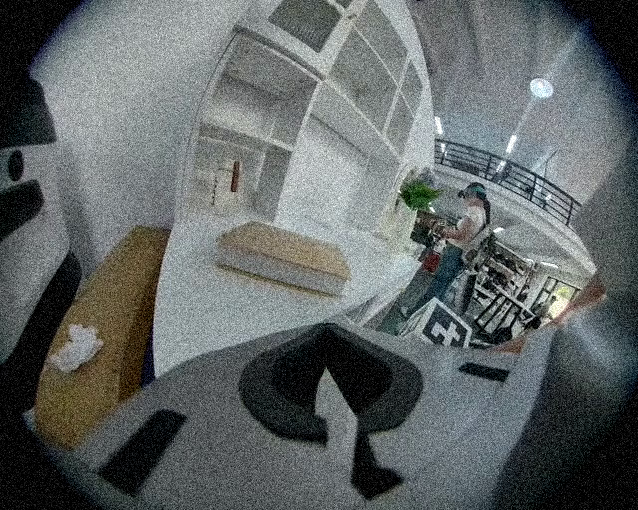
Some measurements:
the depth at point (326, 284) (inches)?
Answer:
Roughly 9.4in from the viewpoint.
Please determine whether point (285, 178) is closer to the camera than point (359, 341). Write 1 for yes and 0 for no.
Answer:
0
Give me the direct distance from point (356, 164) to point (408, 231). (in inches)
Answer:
25.1in
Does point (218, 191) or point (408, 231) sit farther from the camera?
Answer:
It would be point (408, 231).
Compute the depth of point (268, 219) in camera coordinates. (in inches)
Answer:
I'd estimate 19.5in.
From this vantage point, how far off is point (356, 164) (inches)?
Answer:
I'd say 35.2in.
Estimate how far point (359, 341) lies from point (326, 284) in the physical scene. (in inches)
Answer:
Roughly 6.4in.
